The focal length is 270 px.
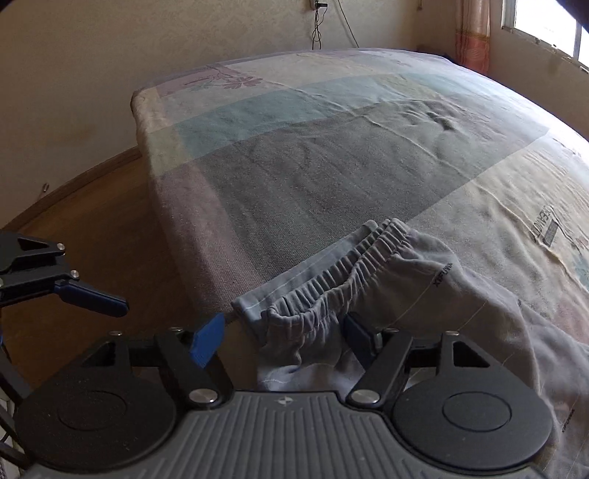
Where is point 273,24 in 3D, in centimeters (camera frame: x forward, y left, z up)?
(128.0, 7.2, 143.9)

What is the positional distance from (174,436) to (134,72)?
5.164 feet

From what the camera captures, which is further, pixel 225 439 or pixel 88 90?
pixel 88 90

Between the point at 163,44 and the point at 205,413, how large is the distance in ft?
5.288

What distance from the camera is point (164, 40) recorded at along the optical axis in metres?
1.008

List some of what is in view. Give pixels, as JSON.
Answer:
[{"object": "elastic waistband", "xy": [342, 272]}, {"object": "window", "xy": [544, 26]}]

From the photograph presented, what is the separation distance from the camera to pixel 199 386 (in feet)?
0.201

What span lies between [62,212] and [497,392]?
162.4cm

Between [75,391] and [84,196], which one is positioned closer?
[75,391]

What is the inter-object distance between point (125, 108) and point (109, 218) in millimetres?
622

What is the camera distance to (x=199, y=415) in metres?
0.050

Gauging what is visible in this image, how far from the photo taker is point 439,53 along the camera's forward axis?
1636mm

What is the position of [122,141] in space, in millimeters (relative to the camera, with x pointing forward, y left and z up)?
(1221, 888, 610)

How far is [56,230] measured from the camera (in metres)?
1.005

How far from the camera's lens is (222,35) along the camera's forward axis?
1.173m

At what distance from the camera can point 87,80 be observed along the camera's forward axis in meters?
0.888

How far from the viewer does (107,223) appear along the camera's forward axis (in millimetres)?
1000
